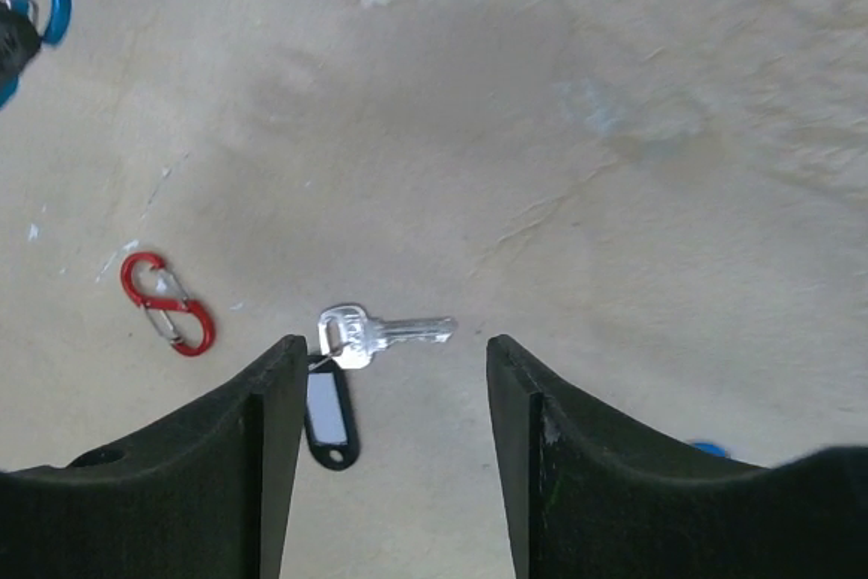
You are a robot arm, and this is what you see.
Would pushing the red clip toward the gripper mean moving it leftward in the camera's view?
No.
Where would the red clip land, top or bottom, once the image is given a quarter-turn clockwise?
Top.
